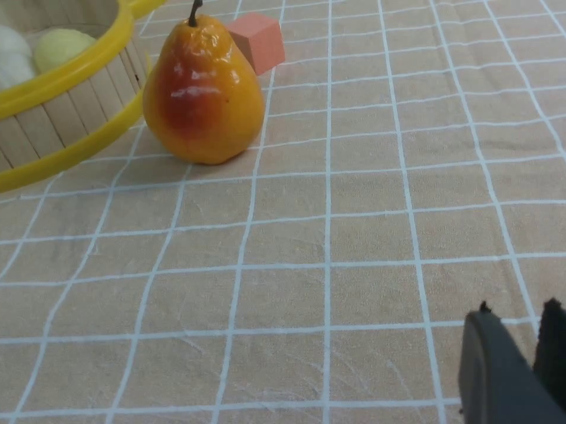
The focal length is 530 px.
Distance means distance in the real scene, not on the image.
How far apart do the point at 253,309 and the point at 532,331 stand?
0.13m

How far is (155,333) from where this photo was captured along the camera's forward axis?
270 millimetres

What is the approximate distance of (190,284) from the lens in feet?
0.95

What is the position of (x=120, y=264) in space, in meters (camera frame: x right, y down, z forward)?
(-0.093, 0.030, 0.311)

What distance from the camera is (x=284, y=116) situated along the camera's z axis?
15.74 inches

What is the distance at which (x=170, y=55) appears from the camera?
0.32m

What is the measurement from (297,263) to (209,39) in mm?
143

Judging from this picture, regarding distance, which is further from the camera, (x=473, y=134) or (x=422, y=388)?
(x=473, y=134)

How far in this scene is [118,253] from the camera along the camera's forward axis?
31.8 cm

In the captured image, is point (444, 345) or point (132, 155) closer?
point (444, 345)

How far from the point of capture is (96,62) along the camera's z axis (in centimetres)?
37.4

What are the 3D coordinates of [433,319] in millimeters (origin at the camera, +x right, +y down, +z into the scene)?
(71, 51, 249)

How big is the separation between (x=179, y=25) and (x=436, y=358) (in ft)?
0.77

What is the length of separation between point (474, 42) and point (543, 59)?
0.06 m

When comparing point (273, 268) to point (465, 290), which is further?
point (273, 268)

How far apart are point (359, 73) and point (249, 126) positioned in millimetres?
127

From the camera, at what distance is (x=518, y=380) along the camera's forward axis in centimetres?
8.5

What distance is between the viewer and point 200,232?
320 mm

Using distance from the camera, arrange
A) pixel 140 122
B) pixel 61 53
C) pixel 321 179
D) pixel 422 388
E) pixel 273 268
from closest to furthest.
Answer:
pixel 422 388 < pixel 273 268 < pixel 321 179 < pixel 61 53 < pixel 140 122

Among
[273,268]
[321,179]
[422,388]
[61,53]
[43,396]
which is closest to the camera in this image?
[422,388]

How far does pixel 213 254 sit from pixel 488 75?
0.810 feet

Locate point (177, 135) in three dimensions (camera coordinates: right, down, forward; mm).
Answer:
(-66, -48, 337)

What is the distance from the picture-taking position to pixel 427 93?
1.281ft
